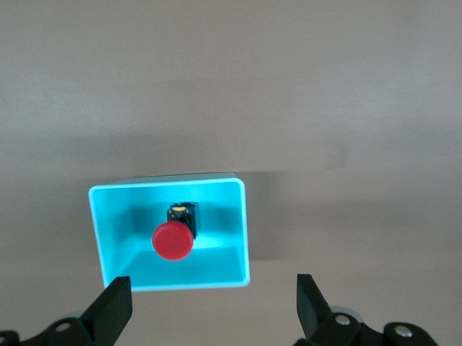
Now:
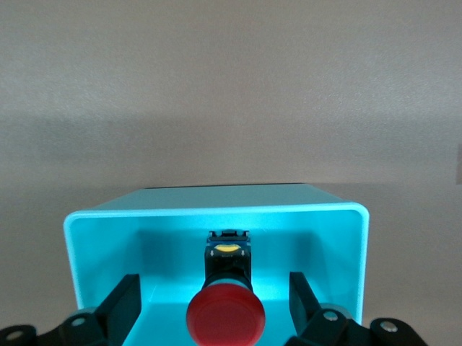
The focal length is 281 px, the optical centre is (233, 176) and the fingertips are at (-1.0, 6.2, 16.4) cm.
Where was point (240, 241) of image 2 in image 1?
[188, 206]
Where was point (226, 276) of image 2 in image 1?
[175, 221]
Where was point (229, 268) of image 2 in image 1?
[178, 218]
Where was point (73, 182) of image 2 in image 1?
[90, 175]
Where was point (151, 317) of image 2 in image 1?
[139, 258]
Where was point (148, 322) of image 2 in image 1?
[136, 260]
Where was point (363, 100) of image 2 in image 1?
[261, 120]
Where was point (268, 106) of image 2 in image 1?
[205, 125]
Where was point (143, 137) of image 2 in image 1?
[131, 146]
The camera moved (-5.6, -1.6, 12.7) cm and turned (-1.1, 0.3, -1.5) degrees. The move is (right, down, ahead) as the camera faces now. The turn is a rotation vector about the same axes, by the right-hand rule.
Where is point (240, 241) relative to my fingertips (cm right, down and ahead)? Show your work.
Match in image 1: (188, 206)
Lens distortion: small
Corrected for the turn = (188, 206) rotated by (1.1, -0.3, 1.5) degrees = (186, 199)
Disparity in x = 186 - 240 = -54 px
Pixels from centre = 186 - 233 = -47 px
Depth = (focal length · move right - pixels from centre · move ahead) / disparity = (281 · (-5.6) - (-47) · 12.7) / (-54) = (-1573.6 - (-596.9)) / (-54) = -976.7 / (-54) = 18.1 cm
Right of the camera = (x - centre x) · depth / focal length = (240 - 233) · 18.1 / 281 = 0.5 cm
Down from the camera = (y - centre y) · depth / focal length = (241 - 176) · 18.1 / 281 = 4.2 cm
From the fingertips = (right, down, depth) - fingertips = (0.5, 4.2, 18.1) - (-1.0, 6.2, 16.4) = (1.5, -2.0, 1.7) cm
Between the fingers? no
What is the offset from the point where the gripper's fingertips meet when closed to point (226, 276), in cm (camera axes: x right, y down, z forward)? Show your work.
Match in image 1: (175, 221)
Lens distortion: small
Corrected for the turn = (175, 221) rotated by (1.1, -0.3, 1.5) degrees = (173, 214)
Disparity in y = 214 - 276 = -62 px
Pixels from centre = 214 - 176 = 38 px
Depth = (focal length · move down - pixels from centre · move ahead) / disparity = (281 · (-1.6) - 38 · 12.7) / (-62) = (-449.6 - 482.6) / (-62) = -932.2 / (-62) = 15.0 cm
Right of the camera = (x - centre x) · depth / focal length = (226 - 233) · 15.0 / 281 = -0.4 cm
Down from the camera = (y - centre y) · depth / focal length = (276 - 176) · 15.0 / 281 = 5.3 cm
From the fingertips = (right, down, depth) - fingertips = (-0.4, 5.3, 15.0) - (-1.0, 6.2, 16.4) = (0.6, -0.9, -1.4) cm
Between the fingers? yes
